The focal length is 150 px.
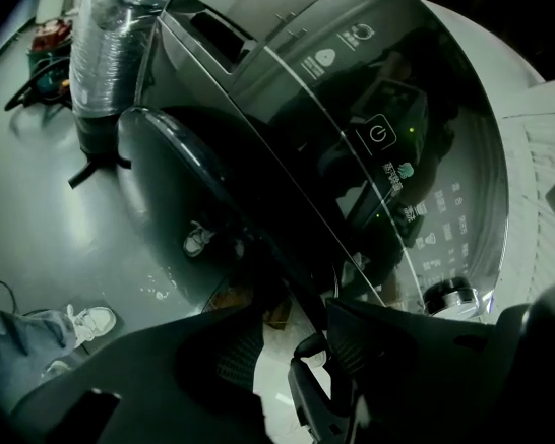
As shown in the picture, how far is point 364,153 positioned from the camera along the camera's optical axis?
7.4 cm

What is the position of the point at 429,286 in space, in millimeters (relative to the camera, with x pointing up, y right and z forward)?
(-59, 137, 95)

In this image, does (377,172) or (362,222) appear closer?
(377,172)

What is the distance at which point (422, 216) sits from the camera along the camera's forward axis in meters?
0.074

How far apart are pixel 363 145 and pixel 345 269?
0.105 meters

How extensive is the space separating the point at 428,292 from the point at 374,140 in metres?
0.148

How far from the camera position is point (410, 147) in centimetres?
6.0

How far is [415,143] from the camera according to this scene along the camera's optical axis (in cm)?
5.8

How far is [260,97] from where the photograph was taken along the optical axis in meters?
0.082

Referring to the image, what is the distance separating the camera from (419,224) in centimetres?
7.7

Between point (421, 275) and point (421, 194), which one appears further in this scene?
point (421, 275)

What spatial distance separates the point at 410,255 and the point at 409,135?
8.6 cm

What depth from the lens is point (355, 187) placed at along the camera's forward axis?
0.285ft

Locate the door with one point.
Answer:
(220, 206)

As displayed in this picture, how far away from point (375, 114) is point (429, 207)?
2.56 inches

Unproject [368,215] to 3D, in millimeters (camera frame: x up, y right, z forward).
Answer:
(4, 61, 92)

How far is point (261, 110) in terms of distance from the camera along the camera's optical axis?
8.7 centimetres
